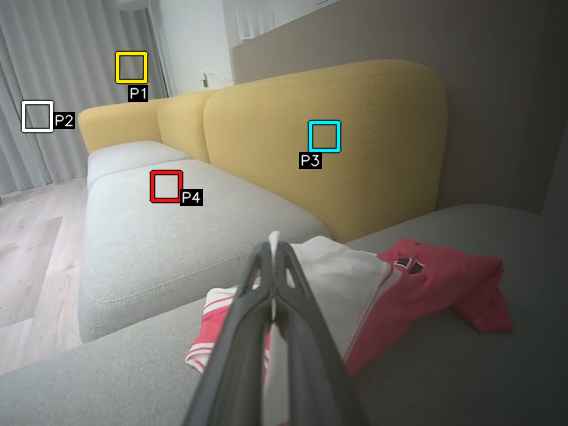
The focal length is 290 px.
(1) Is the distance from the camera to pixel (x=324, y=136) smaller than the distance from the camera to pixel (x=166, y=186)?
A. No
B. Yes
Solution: B.
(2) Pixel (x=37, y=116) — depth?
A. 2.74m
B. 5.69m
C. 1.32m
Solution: A.
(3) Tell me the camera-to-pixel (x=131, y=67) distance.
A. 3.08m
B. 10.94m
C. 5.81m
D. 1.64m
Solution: A.
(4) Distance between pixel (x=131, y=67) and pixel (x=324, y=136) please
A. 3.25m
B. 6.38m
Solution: A.
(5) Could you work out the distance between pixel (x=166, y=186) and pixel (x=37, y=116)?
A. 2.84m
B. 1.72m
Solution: A.
